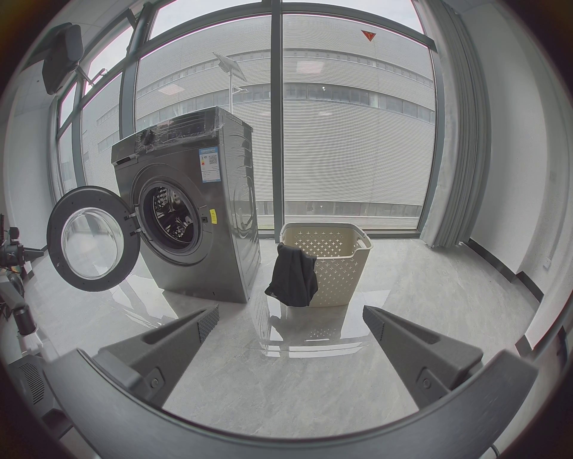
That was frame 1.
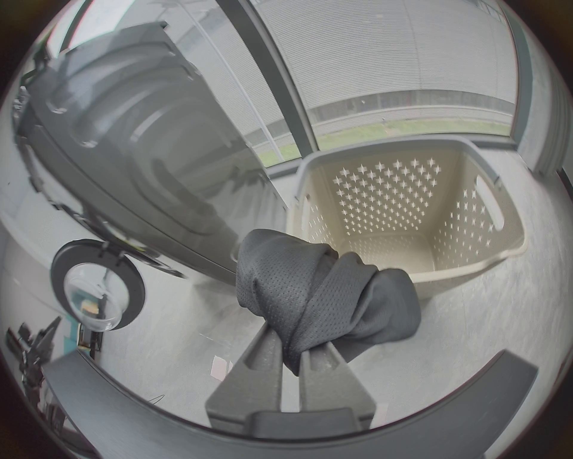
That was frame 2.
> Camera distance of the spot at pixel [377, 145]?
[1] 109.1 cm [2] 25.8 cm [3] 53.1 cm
[2] 25.8 cm
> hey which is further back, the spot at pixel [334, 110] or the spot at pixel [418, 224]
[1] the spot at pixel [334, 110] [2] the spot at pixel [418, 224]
[1] the spot at pixel [334, 110]
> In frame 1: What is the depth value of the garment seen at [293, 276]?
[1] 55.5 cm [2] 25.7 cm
[1] 55.5 cm
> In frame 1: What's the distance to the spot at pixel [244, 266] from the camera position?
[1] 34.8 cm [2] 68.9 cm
[2] 68.9 cm
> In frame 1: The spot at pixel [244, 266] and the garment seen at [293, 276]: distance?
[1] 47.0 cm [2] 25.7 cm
[2] 25.7 cm
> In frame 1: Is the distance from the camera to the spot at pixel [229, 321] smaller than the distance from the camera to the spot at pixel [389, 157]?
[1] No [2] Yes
[2] Yes
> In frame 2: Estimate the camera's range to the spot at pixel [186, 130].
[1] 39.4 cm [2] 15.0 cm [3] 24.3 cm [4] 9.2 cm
[3] 24.3 cm
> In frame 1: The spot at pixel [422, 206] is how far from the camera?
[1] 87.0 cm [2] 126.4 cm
[2] 126.4 cm
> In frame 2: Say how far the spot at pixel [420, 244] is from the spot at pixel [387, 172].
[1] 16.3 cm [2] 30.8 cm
[2] 30.8 cm
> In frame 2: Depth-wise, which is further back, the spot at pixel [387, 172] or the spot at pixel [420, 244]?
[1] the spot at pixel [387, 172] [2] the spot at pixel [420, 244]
[2] the spot at pixel [420, 244]
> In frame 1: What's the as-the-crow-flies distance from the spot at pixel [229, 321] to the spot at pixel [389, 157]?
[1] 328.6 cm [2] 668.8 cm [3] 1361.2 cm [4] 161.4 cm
[4] 161.4 cm
